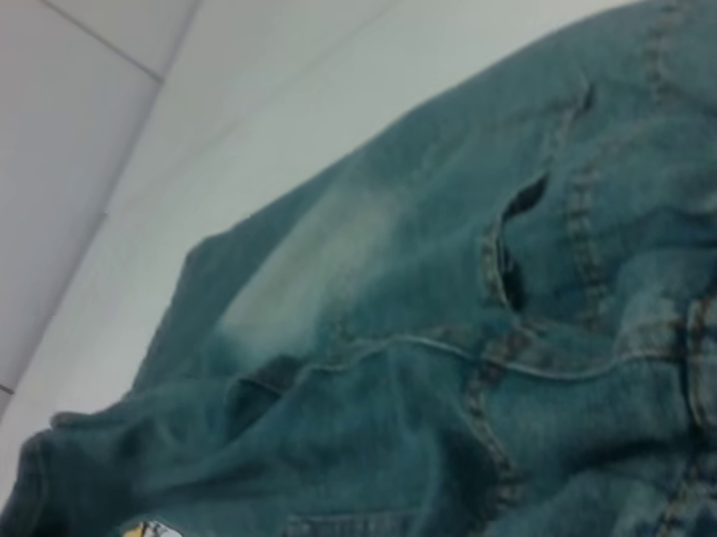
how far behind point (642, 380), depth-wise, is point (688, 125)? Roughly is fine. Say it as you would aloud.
Sixty millimetres.
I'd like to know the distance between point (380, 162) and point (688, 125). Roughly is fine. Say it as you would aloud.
Two hundred two millimetres.
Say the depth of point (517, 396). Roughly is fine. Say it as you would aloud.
Two hundred ninety-three millimetres.
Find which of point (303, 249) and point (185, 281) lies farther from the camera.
Point (185, 281).
